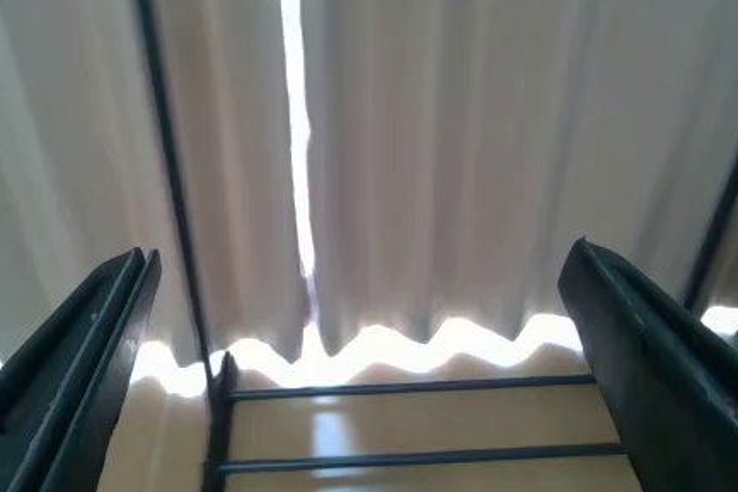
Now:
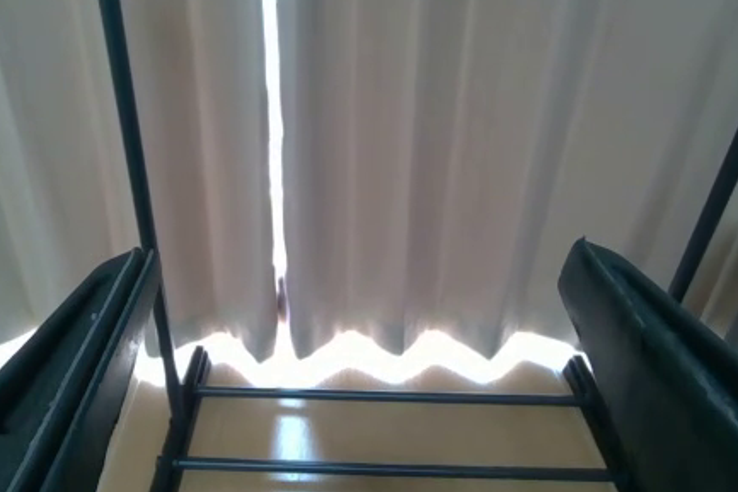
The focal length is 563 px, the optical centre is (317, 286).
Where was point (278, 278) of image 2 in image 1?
[305, 278]
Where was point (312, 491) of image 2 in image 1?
[355, 485]
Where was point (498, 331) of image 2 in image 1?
[520, 314]
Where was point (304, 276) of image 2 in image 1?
[330, 274]
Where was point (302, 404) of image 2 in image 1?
[336, 400]
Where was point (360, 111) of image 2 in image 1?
[379, 108]
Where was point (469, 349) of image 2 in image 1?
[492, 333]
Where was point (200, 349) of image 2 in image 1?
[228, 355]
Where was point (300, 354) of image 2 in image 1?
[330, 352]
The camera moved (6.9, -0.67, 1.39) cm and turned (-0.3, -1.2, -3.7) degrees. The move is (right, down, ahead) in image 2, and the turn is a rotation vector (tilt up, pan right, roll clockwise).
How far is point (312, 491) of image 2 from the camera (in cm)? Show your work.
Same point in image 1: (355, 485)
Lens distortion: small
With the camera's turn undone = (355, 485) rotated by (0.3, 1.2, 3.7) degrees = (354, 484)
Parallax in x = 354 - 312 = 42 px
Pixels from centre = 354 - 317 = 37 px
Depth = (focal length · move right - pixels from centre · move ahead) / parallax = (563 · 6.9 - 37 · 1.39) / 42 = (3884.7 - 51.43) / 42 = 3833.27 / 42 = 91.3 cm
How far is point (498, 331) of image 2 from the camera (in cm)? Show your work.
Same point in image 1: (520, 314)
Lens distortion: small
With the camera's turn undone = (520, 314) rotated by (0.3, 1.2, 3.7) degrees = (531, 325)
Parallax in x = 531 - 498 = 33 px
Pixels from centre = 531 - 317 = 214 px
Depth = (focal length · move right - pixels from centre · move ahead) / parallax = (563 · 6.9 - 214 · 1.39) / 33 = (3884.7 - 297.46) / 33 = 3587.24 / 33 = 108.7 cm
